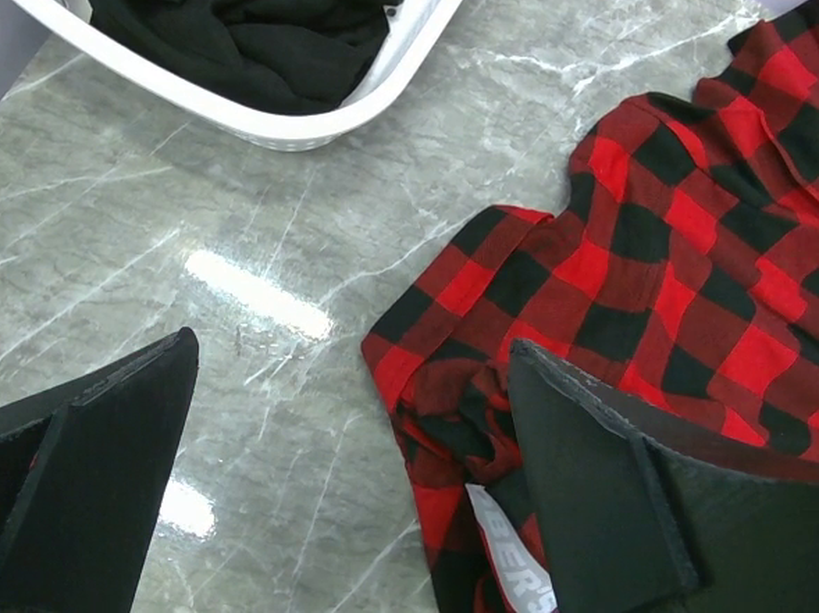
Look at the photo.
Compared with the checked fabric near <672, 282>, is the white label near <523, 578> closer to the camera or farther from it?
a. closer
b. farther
a.
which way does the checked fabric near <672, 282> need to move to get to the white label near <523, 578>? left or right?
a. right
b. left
b.
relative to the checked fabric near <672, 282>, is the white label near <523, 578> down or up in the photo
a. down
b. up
a.
